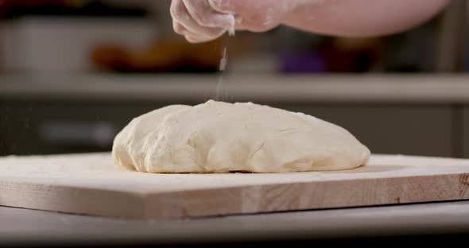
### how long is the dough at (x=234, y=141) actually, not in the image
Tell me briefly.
Best guess, 0.9 ft.

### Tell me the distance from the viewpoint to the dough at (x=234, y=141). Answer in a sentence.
It's 4.2 ft away.

